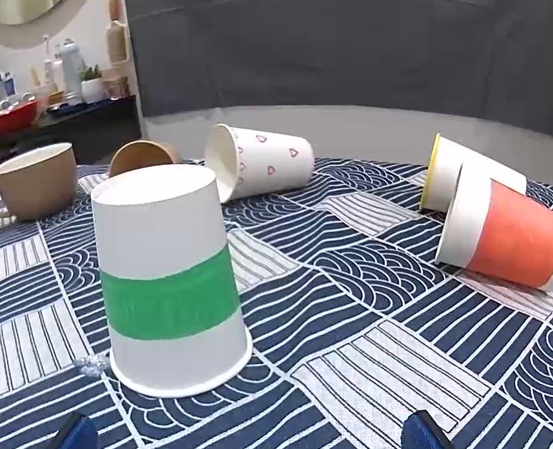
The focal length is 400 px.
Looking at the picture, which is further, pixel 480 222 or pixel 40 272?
pixel 40 272

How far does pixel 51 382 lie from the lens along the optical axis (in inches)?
6.78

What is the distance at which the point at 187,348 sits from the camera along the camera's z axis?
0.16 meters

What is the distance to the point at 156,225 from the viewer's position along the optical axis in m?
0.14

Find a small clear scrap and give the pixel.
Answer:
(91,364)

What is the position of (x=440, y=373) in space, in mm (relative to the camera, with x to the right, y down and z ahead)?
(83, 70, 175)

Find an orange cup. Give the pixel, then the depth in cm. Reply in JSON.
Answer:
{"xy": [507, 240], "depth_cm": 22.1}

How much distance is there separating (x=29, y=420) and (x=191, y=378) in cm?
8.7

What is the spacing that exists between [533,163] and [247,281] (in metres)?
0.98

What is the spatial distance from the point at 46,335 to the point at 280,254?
169 millimetres

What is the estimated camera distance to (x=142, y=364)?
16.1 centimetres

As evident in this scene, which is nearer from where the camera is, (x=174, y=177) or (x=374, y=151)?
(x=174, y=177)

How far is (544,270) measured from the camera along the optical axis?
21.7 cm

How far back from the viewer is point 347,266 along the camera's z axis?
26.8cm

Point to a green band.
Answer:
(172, 282)

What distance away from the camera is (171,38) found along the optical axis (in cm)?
97.6

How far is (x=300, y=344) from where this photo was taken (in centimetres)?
19.8

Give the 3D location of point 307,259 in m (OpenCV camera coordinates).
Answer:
(0.021, 0.024, 0.277)

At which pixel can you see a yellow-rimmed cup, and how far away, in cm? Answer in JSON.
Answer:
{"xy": [448, 171], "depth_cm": 31.4}

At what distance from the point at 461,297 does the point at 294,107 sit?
832 millimetres

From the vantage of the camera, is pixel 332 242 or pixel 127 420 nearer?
pixel 127 420

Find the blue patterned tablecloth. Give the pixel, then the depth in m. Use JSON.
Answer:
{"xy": [375, 395], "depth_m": 0.165}
